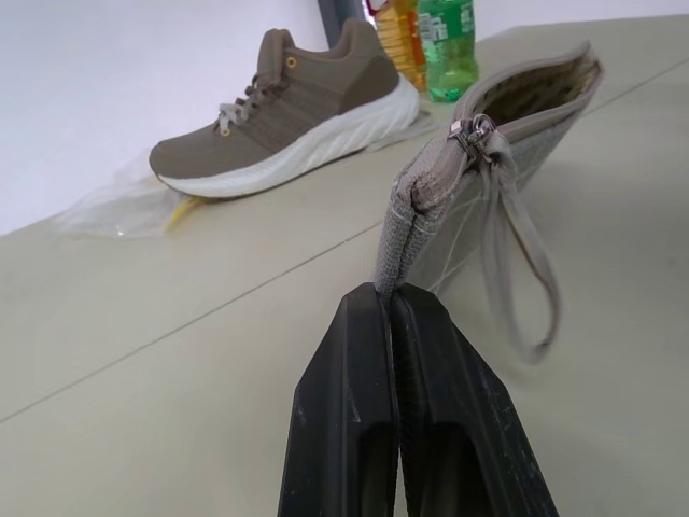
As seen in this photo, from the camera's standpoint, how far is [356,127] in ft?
1.29

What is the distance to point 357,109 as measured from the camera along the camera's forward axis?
389 millimetres

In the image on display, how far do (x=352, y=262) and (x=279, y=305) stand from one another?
51 mm

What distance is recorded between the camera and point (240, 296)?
0.857 ft

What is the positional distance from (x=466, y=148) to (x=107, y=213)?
0.43 m

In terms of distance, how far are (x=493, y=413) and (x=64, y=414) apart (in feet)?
0.75

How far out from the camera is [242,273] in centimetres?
28.4

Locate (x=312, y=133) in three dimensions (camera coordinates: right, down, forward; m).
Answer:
(-0.028, -0.116, 0.386)

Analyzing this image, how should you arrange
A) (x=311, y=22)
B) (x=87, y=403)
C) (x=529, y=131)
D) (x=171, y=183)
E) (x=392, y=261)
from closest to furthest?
(x=392, y=261) < (x=529, y=131) < (x=87, y=403) < (x=171, y=183) < (x=311, y=22)

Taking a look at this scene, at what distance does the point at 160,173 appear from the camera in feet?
1.32

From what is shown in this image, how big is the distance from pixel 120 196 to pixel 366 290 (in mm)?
426

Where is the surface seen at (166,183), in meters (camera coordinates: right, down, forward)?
(-0.168, -0.073, 0.403)

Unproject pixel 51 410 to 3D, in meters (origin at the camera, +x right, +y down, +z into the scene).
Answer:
(-0.150, 0.077, 0.215)

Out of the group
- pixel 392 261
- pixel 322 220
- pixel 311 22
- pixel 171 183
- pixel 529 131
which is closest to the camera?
pixel 392 261

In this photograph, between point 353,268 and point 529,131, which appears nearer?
point 529,131

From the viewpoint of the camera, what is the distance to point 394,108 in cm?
39.8

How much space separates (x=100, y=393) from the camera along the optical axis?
0.714 ft

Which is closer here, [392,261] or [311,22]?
[392,261]

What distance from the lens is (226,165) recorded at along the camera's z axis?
15.05 inches

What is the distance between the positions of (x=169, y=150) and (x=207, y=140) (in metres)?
0.04

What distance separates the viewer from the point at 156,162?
40.6 cm

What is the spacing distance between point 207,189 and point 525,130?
1.040 feet

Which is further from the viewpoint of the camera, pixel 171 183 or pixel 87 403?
pixel 171 183
